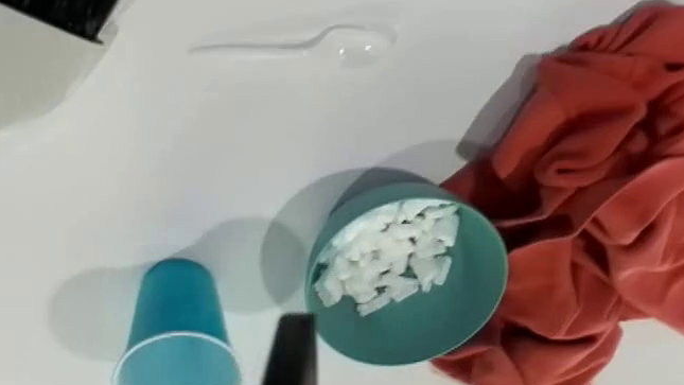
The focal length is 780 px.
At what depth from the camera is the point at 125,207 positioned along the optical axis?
2.024ft

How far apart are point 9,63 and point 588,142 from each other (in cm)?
41.5

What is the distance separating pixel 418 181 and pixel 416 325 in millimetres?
133

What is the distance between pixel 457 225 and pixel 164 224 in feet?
0.80

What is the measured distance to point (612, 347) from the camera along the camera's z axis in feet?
2.43

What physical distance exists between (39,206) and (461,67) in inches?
13.36

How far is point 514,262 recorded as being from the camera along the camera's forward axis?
64.6 centimetres

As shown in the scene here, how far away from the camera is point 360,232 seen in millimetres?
630

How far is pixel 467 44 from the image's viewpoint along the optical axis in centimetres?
59.9

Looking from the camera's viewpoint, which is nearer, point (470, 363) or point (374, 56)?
point (374, 56)

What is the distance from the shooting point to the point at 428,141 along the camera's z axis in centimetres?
63.5

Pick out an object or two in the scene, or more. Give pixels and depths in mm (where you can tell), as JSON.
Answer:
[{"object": "green bowl", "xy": [472, 283], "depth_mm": 672}, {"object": "clear plastic spoon", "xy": [346, 45]}, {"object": "blue cup", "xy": [177, 312], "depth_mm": 571}]

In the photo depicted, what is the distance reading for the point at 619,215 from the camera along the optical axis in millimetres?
612

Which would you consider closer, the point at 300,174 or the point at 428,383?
the point at 300,174

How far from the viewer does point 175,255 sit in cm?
64.8

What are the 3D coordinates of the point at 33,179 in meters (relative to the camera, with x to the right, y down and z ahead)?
(-0.228, -0.009, 0.591)

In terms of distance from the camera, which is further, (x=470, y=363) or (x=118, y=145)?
(x=470, y=363)

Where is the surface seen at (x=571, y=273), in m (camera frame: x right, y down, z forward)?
(0.203, 0.071, 0.676)
